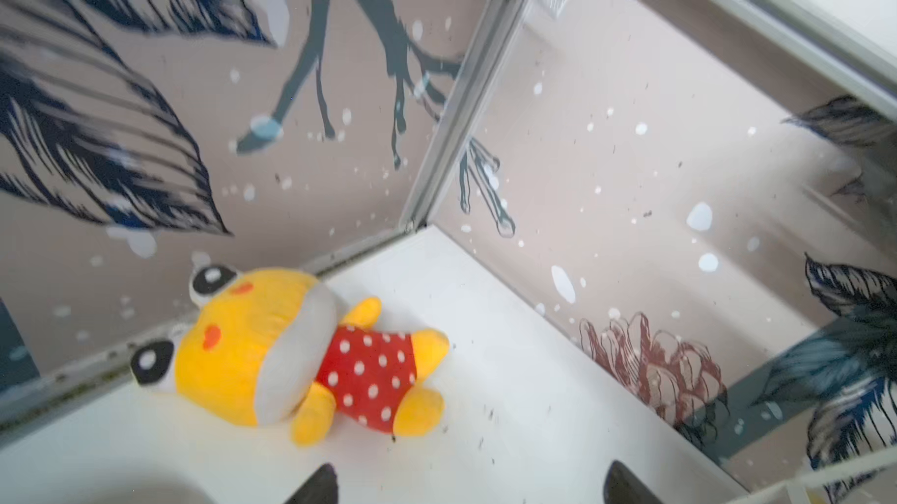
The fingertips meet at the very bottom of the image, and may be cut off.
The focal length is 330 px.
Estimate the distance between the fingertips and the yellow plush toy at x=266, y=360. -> About 18.1 cm
